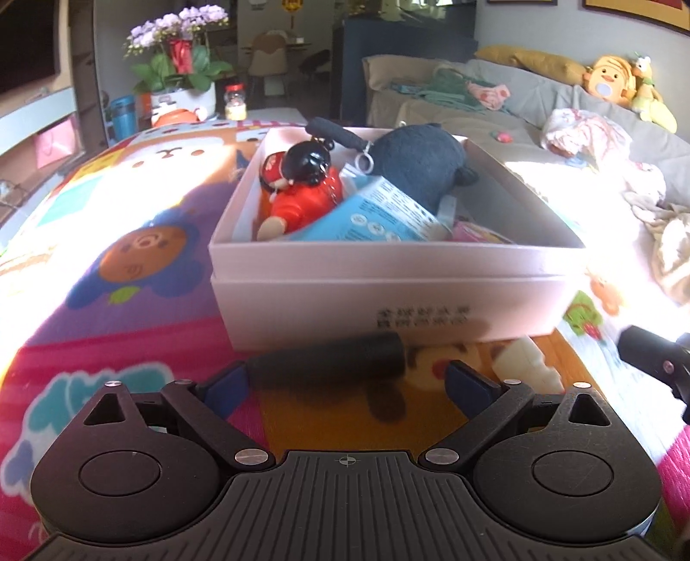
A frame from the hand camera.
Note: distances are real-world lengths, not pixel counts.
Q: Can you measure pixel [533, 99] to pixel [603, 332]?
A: 156.3 cm
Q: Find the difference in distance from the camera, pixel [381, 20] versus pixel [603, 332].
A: 140.7 cm
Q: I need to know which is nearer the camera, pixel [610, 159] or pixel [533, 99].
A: pixel [610, 159]
